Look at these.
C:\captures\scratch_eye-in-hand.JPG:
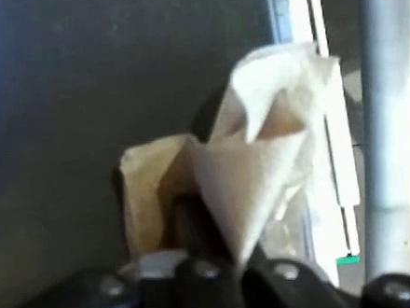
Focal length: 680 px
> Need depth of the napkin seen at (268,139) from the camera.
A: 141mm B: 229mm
A: 141mm
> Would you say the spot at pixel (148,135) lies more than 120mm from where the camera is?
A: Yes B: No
A: Yes
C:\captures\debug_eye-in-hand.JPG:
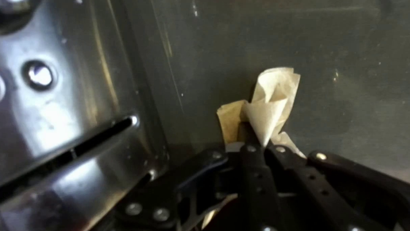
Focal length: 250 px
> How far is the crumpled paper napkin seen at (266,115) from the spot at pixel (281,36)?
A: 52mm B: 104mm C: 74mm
A: 52mm
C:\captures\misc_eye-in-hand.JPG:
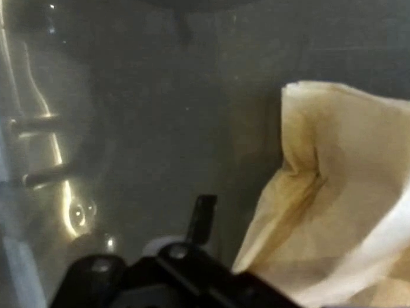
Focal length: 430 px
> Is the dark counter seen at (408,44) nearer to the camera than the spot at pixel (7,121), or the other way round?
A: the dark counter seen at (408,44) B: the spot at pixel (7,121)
A: the dark counter seen at (408,44)
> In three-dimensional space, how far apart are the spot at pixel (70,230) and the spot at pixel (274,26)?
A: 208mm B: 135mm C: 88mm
B: 135mm
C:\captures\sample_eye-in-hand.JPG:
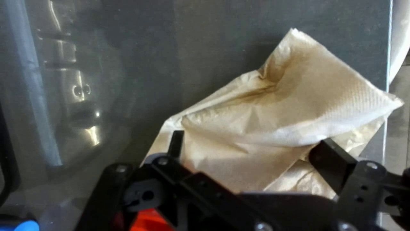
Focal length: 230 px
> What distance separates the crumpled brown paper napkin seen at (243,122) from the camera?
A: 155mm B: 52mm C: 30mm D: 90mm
A: 155mm
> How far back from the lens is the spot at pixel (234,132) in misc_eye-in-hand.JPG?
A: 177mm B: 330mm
A: 177mm
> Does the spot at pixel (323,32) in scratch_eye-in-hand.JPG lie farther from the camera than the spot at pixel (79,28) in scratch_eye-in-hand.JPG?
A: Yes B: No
A: Yes
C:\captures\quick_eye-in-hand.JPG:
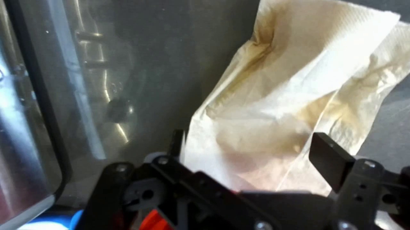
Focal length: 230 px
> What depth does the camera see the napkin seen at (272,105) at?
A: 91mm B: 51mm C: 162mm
C: 162mm
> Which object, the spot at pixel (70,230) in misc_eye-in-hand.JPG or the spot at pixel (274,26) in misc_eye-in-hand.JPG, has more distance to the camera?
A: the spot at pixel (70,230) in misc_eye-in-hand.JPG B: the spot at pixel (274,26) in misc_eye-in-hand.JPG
A: the spot at pixel (70,230) in misc_eye-in-hand.JPG
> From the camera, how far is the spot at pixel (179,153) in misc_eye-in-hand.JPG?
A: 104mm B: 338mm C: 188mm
C: 188mm
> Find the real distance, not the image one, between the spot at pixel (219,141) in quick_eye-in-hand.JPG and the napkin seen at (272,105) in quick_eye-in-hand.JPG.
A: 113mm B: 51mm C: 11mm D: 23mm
B: 51mm
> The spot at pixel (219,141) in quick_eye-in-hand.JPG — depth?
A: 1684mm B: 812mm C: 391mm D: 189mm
D: 189mm
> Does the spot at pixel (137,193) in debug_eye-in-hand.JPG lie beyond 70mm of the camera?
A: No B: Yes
B: Yes
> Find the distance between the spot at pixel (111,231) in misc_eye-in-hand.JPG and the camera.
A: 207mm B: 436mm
A: 207mm
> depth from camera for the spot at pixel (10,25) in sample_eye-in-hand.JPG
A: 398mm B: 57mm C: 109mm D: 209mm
D: 209mm
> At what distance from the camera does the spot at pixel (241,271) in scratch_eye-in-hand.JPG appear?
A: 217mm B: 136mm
B: 136mm
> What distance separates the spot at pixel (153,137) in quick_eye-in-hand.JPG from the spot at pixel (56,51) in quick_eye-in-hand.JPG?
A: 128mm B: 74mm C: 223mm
A: 128mm
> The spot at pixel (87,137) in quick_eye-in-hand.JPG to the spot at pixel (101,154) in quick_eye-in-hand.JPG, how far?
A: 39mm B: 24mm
B: 24mm
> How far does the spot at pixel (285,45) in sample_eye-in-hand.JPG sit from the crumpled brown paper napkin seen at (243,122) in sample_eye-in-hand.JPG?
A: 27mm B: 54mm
B: 54mm
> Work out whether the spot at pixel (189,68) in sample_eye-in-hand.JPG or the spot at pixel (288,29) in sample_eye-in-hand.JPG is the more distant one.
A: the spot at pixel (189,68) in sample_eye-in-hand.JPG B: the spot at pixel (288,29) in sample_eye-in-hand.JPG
A: the spot at pixel (189,68) in sample_eye-in-hand.JPG
